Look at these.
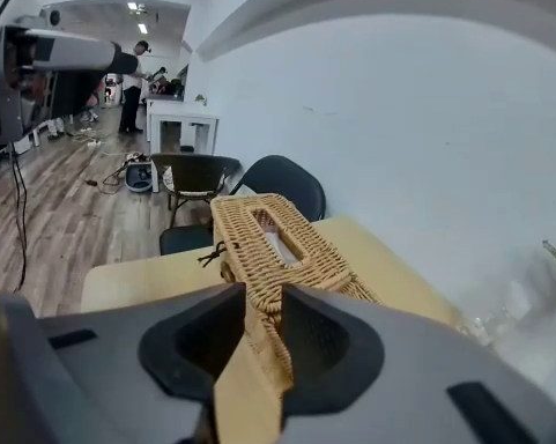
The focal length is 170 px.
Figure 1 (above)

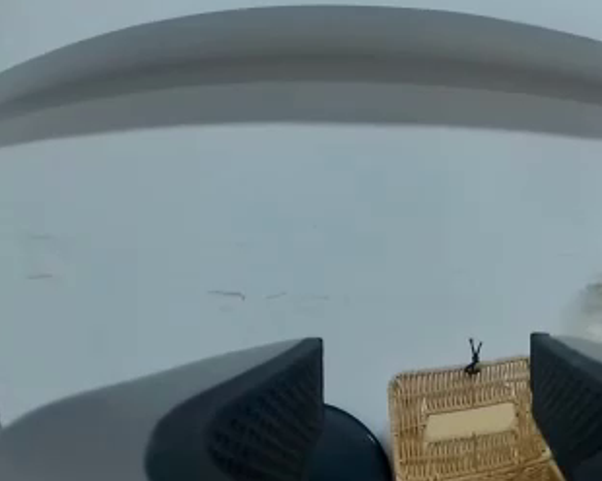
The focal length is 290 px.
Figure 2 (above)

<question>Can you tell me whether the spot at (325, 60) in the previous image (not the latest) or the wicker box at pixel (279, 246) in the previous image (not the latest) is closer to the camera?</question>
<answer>The wicker box at pixel (279, 246) in the previous image (not the latest) is in front.</answer>
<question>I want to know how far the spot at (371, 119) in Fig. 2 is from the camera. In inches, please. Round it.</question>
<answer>It's 22 inches away.</answer>
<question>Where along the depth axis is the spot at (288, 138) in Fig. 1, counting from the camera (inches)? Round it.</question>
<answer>Roughly 26 inches from the viewpoint.</answer>
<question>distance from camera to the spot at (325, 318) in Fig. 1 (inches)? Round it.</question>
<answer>About 3 inches.</answer>
